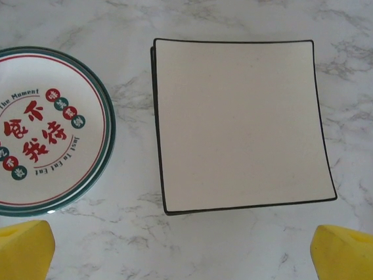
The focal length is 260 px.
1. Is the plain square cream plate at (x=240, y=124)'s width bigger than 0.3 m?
No.
